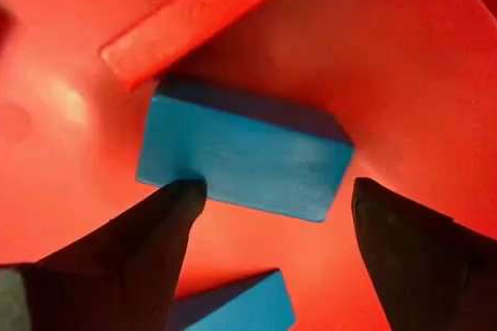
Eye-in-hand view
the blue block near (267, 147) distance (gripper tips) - 15 mm.
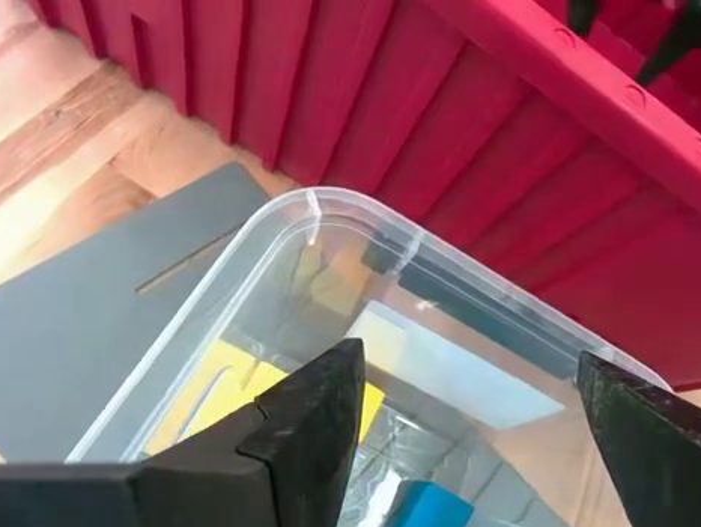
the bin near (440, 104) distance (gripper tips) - 142 mm.
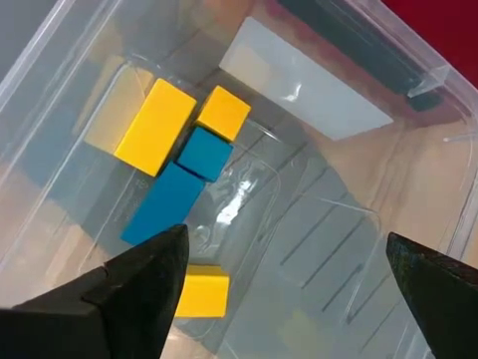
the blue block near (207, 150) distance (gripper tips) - 150 mm.
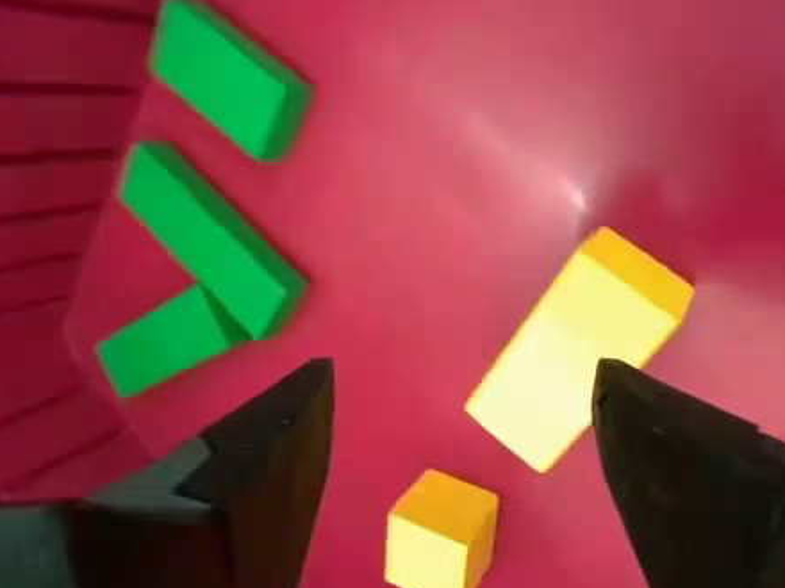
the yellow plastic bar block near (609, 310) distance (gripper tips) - 54 mm.
